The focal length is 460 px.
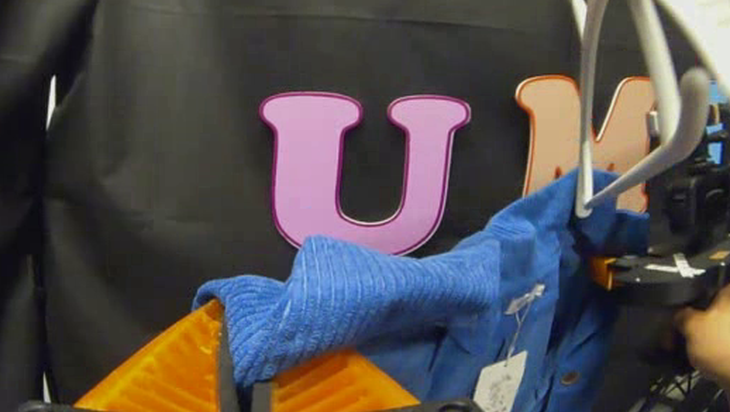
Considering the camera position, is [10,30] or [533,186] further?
[533,186]

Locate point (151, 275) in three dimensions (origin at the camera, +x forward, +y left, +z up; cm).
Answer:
(59.0, 29.2, -12.7)

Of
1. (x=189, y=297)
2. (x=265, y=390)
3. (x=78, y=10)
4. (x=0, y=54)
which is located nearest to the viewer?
(x=265, y=390)

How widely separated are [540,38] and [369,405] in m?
0.701

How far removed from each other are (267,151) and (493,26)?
0.410m

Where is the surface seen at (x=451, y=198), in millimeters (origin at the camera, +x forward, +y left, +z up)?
(670, -130, 8)

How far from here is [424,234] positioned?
0.674 metres

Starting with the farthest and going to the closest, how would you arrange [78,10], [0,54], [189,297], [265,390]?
[189,297] > [78,10] > [0,54] > [265,390]

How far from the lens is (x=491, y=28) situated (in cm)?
63.3

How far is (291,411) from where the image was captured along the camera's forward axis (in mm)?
97

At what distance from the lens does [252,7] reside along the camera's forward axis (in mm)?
582

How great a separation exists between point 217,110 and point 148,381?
0.560 m

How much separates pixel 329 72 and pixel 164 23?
0.259m

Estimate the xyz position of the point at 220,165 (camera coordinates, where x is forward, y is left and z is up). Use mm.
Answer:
(600, 199, 60)

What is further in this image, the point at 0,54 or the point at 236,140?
the point at 236,140

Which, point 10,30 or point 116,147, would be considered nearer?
point 10,30

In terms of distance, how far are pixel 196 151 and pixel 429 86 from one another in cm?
35.2

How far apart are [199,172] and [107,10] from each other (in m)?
0.307

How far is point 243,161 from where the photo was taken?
1.998ft

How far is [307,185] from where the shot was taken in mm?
638

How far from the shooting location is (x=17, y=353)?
0.491 metres

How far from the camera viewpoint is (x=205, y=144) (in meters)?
0.591

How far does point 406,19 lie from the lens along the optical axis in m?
0.615
